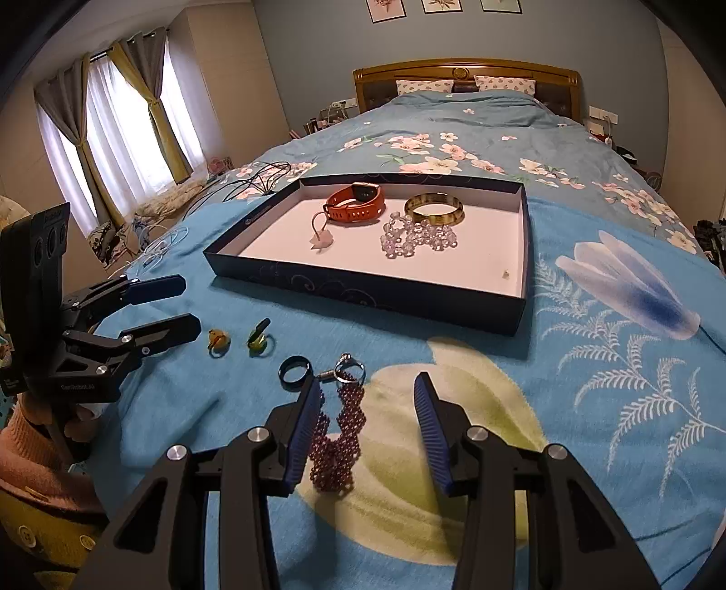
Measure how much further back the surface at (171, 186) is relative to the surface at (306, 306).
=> Approx. 165.4 centimeters
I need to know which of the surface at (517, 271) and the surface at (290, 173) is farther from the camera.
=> The surface at (290, 173)
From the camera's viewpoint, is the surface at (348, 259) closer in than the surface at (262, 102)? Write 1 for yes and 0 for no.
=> 1
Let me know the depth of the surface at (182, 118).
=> Approx. 173.3 centimeters
